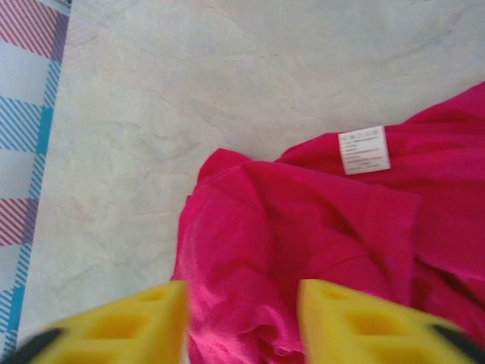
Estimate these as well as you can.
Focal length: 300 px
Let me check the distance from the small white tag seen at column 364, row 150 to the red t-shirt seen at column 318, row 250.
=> 7.9 cm
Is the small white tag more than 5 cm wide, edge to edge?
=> No
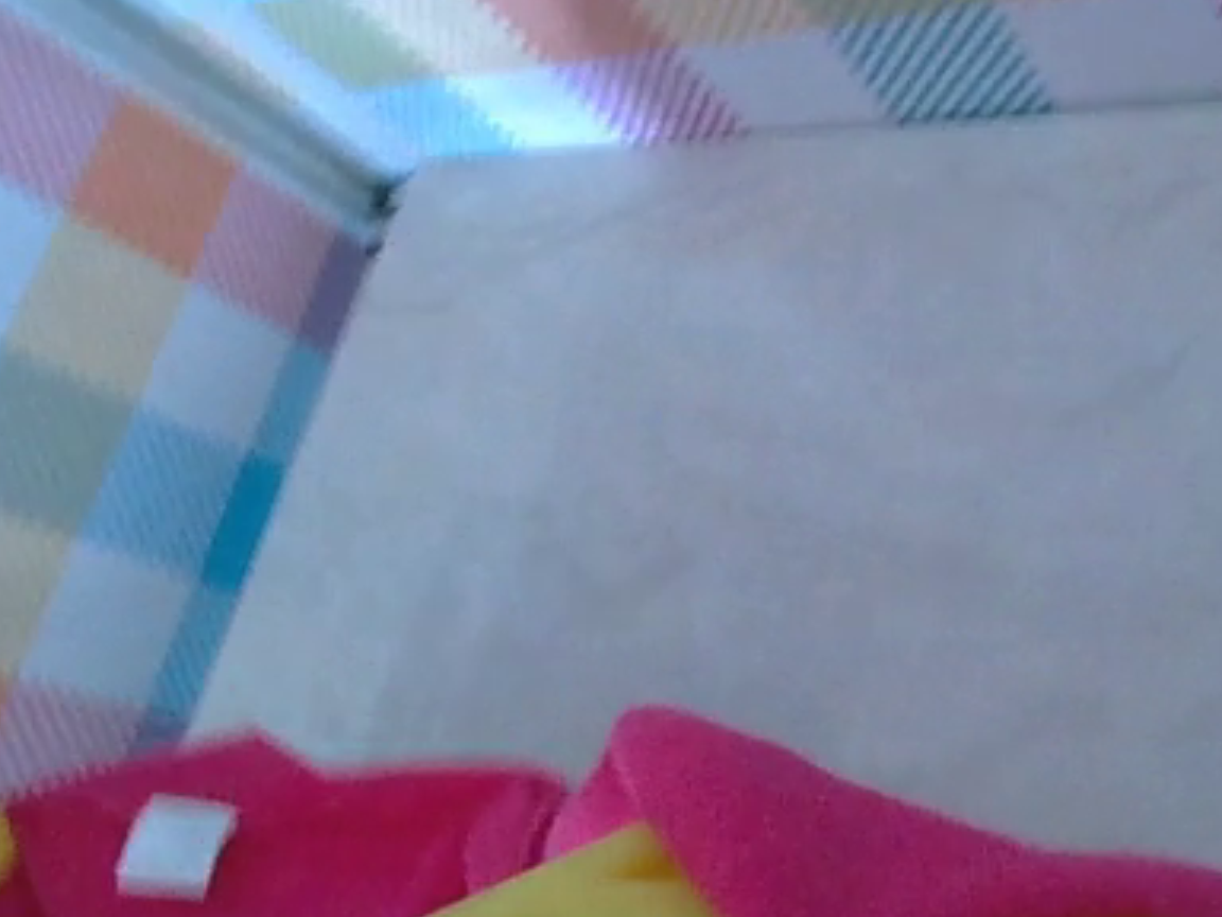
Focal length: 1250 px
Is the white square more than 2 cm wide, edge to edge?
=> Yes
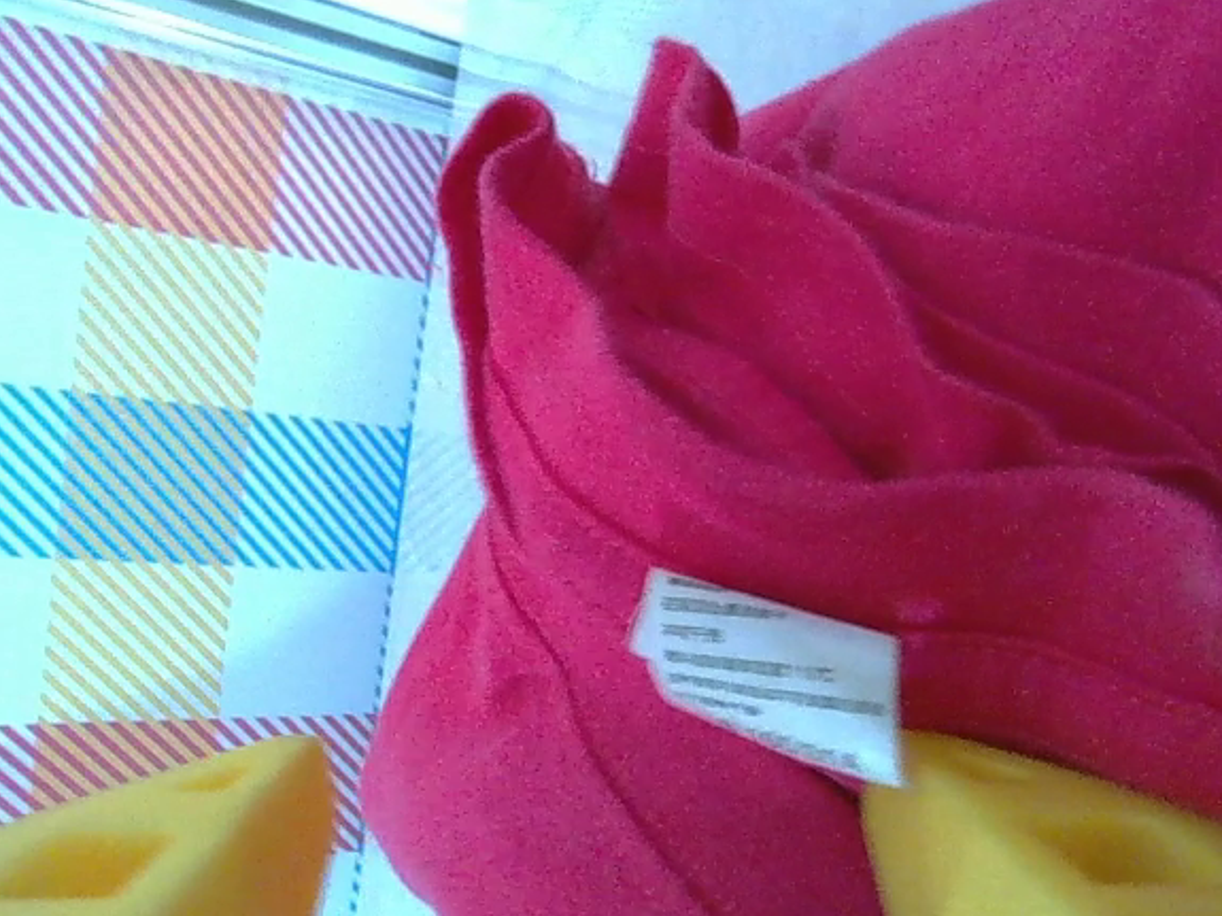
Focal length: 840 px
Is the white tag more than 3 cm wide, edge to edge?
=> No
